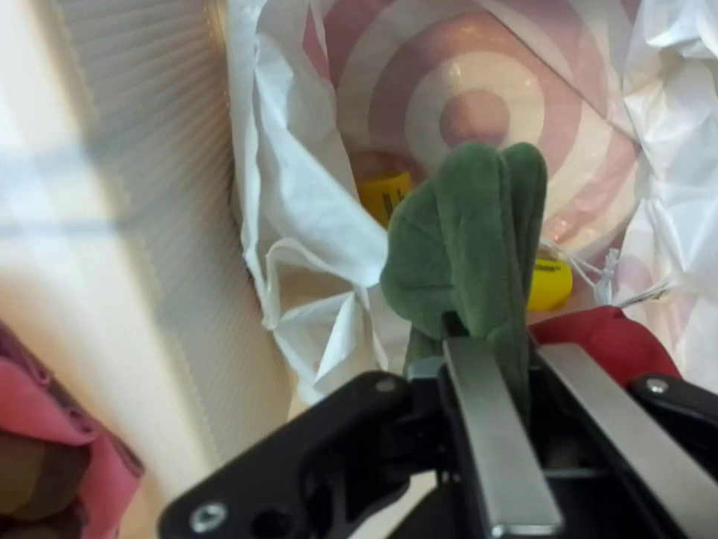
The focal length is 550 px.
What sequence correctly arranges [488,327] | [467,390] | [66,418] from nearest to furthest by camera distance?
[467,390] → [488,327] → [66,418]

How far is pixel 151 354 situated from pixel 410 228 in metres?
0.13

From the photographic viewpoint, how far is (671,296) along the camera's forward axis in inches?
13.33

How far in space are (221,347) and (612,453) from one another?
217mm

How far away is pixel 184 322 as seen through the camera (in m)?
0.24

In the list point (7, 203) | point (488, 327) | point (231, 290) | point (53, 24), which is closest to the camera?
point (488, 327)

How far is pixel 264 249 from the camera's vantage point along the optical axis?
23.3 cm

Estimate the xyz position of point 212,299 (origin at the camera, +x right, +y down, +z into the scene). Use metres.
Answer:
(-0.072, 0.015, 0.275)

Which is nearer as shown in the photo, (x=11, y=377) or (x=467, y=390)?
(x=467, y=390)

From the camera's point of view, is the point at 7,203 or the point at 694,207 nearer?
the point at 7,203

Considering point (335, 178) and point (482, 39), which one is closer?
point (335, 178)

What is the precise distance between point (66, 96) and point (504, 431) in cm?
17.3

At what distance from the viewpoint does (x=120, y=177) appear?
204 mm

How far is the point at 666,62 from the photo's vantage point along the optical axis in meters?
0.30

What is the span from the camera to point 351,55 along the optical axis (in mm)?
321

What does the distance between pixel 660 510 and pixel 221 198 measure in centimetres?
26.2

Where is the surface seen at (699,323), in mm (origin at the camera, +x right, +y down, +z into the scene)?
(197, 31, 309)

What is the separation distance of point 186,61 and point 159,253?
0.10 meters

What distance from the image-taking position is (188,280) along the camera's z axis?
0.25 m

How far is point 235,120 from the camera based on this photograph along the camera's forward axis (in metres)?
0.24

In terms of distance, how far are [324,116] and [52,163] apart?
0.11m

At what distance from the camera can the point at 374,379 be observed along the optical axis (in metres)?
0.12

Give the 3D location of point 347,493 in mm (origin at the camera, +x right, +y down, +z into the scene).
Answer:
(-2, 43, 106)
